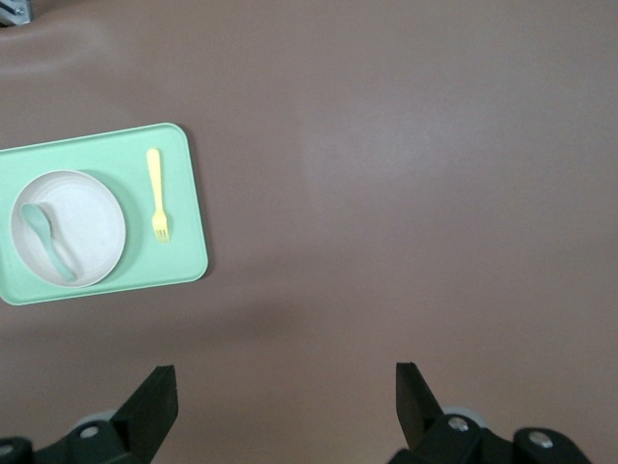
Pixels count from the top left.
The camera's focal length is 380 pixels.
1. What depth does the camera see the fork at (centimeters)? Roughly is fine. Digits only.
62
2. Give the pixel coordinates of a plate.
92,218
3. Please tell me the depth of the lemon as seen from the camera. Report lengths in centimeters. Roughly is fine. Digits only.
Can't see any lemon.
